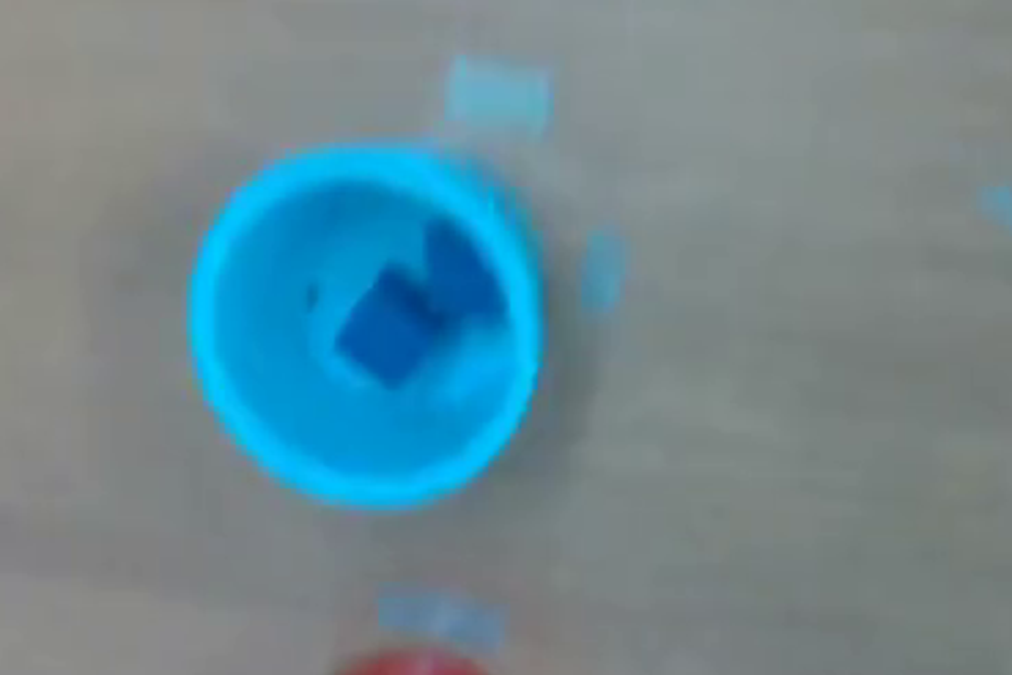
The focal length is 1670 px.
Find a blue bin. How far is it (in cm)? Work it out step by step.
Location: (363, 289)
Endpoints: (366, 149), (366, 506)
Size in the image = 506 - 149 = 357 px
Actual size ≈ 10.5 cm
Depth = focal length × actual size / size in the image = 1670 × 10.5 / 357 = 49.1 cm
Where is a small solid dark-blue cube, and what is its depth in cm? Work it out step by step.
Location: (388, 336)
Endpoints: (363, 368), (420, 291)
Size in the image = √((420 - 363)² + (368 - 291)²) = 96 px
Actual size ≈ 3.0 cm
Depth = focal length × actual size / size in the image = 1670 × 3.0 / 96 = 52.2 cm
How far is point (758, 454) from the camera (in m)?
0.545
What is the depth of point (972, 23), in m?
0.494
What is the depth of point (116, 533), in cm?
58.1
